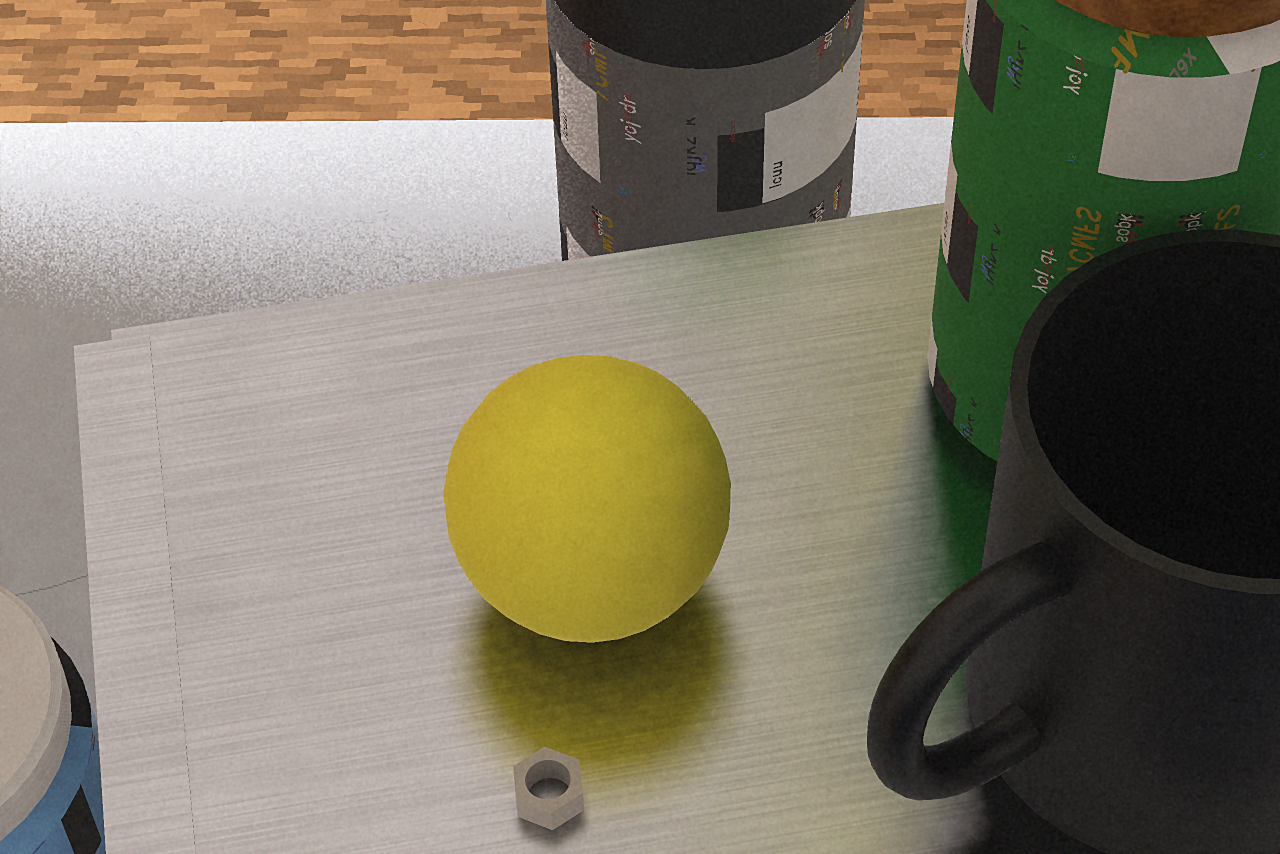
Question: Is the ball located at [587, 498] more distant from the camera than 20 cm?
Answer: Yes.

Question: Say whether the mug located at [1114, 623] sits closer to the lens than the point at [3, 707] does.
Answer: Yes.

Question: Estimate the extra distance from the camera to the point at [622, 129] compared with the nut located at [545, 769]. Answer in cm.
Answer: 19.4

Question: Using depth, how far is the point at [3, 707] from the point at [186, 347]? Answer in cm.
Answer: 8.9

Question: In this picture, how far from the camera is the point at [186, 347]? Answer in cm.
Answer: 55.8

